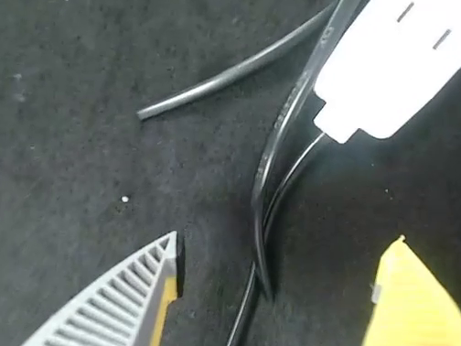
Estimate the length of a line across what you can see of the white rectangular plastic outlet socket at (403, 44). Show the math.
True size ≈ 3.0 cm
Edges: (364, 9), (444, 82)
Apparent size = √((444 - 364)² + (82 - 9)²) = 108 px
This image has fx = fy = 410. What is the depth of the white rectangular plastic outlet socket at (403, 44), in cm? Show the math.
Distance from the camera = focal length × true size / apparent size = 410 × 3.0 / 108 = 11.4 cm
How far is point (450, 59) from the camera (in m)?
0.112
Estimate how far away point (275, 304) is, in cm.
14.8
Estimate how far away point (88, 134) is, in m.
0.151
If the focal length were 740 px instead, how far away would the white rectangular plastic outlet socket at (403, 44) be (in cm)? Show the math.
Distance from the camera = focal length × true size / apparent size = 740 × 3.0 / 108 = 20.6 cm
